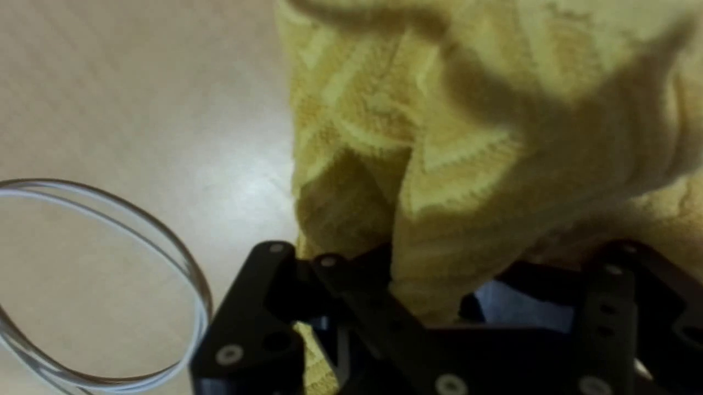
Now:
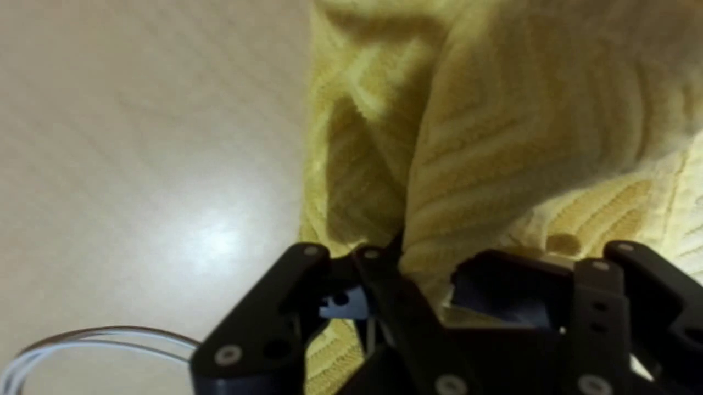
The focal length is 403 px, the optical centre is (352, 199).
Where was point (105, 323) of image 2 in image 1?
[30, 174]
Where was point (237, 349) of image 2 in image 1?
on the gripper
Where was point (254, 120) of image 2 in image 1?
out of view
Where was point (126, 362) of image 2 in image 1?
[55, 222]
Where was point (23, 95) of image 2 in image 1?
out of view
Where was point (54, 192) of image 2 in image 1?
out of view
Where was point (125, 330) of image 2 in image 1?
[49, 184]
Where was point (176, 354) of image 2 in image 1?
[104, 220]
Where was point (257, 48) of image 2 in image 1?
out of view
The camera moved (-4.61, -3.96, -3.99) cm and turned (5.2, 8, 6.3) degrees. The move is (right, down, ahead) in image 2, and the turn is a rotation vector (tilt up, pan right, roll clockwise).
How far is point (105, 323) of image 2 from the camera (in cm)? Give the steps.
Match in image 1: (30, 174)
Lens distortion: small
With the camera's turn undone = (30, 174) rotated by (-5.2, -8, -6.3) degrees = (-74, 254)
Disparity in x = -74 - 105 = -179 px
Pixels from centre = -74 - 352 = -426 px
Depth = (focal length * move right - pixels from centre * move ahead) / disparity = (403 * (-4.61) - (-426) * (-3.99)) / (-179) = (-1857.83 - 1699.74) / (-179) = -3557.57 / (-179) = 19.9 cm
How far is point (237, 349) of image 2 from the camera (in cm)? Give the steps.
Match in image 1: it moves with the camera, so can't triangulate
Depth ≈ 8.5 cm
